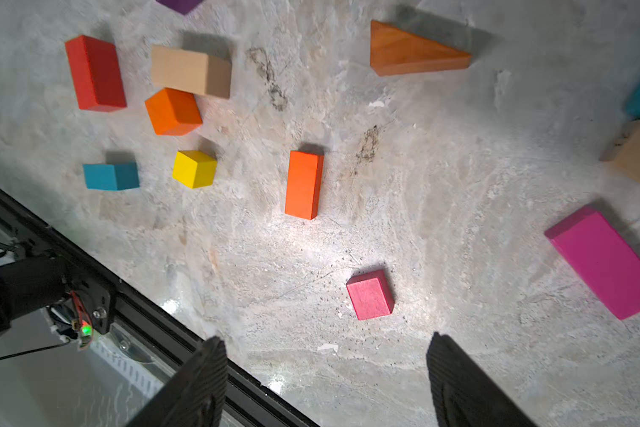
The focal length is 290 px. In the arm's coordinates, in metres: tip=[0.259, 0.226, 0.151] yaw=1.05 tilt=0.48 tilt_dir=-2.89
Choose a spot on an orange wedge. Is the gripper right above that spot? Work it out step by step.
Orange wedge: at (411, 50)
Spot straight below the gripper: (384, 256)
Gap right in the image ≈ 0.016 m
Gap up in the image ≈ 0.133 m
Image right, in the arm's axes = (cos(yaw), sin(yaw)) = (cos(1.05), sin(1.05)) = (0.498, 0.867)
Image up, in the arm's axes = (-sin(yaw), cos(yaw)) = (-0.867, 0.498)
Move = gap right · image right + gap up · image up = 0.016 · (0.498, 0.867) + 0.133 · (-0.867, 0.498) = (-0.107, 0.080) m
Goal = tip + move = (0.259, 0.226) + (-0.107, 0.080) = (0.152, 0.306) m
Distance to move = √((-0.107)² + 0.080²) = 0.134 m
Lined up (within 0.02 m)? 0.134 ≥ 0.02, so no
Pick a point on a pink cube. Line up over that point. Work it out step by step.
Pink cube: at (370, 295)
Spot straight below the gripper: (384, 256)
Gap right in the image ≈ -0.008 m
Gap up in the image ≈ -0.028 m
Image right, in the arm's axes = (cos(yaw), sin(yaw)) = (cos(1.05), sin(1.05)) = (0.498, 0.867)
Image up, in the arm's axes = (-sin(yaw), cos(yaw)) = (-0.867, 0.498)
Move = gap right · image right + gap up · image up = -0.008 · (0.498, 0.867) + (-0.028) · (-0.867, 0.498) = (0.020, -0.021) m
Goal = tip + move = (0.259, 0.226) + (0.020, -0.021) = (0.279, 0.205) m
Distance to move = √(0.020² + (-0.021)²) = 0.029 m
Lined up to begin with (within 0.02 m)? 0.029 ≥ 0.02, so no
